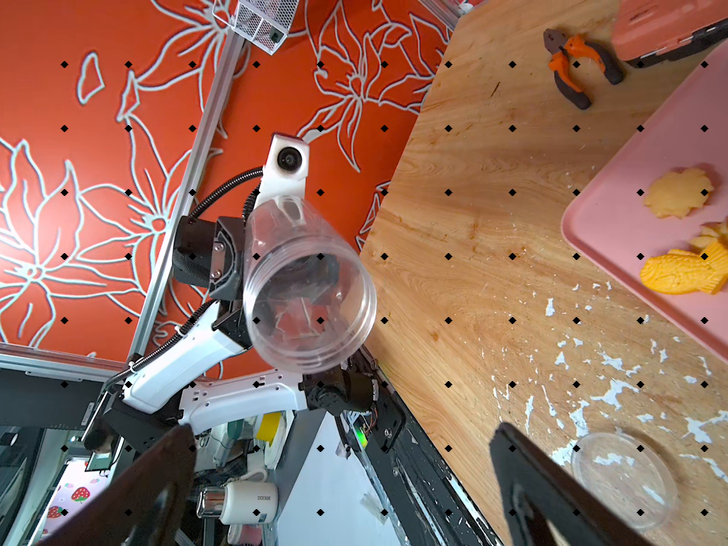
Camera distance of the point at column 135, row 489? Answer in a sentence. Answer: Relative to the camera, the point at column 135, row 489 sits at a depth of 6.8 cm.
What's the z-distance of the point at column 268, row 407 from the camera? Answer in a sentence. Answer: The camera sees the point at column 268, row 407 at a depth of 49.1 cm.
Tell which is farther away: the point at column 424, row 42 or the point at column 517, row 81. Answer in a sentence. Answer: In terms of distance to the camera, between the point at column 424, row 42 and the point at column 517, row 81 the larger belongs to the point at column 424, row 42.
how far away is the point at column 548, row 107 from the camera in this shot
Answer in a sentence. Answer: The picture puts the point at column 548, row 107 at a depth of 44.1 cm.
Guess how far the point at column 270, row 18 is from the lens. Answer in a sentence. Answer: From the look of it, the point at column 270, row 18 is 47.8 cm from the camera.
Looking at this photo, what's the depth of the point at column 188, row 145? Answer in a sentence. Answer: The camera sees the point at column 188, row 145 at a depth of 60.5 cm.
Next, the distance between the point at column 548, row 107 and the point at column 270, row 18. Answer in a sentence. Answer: As the crow flies, the point at column 548, row 107 to the point at column 270, row 18 is 44.6 cm.
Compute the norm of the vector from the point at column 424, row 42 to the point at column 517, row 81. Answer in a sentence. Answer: The vector from the point at column 424, row 42 to the point at column 517, row 81 has a length of 34.6 cm.
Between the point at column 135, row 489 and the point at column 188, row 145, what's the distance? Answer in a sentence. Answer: The vector from the point at column 135, row 489 to the point at column 188, row 145 has a length of 68.8 cm.
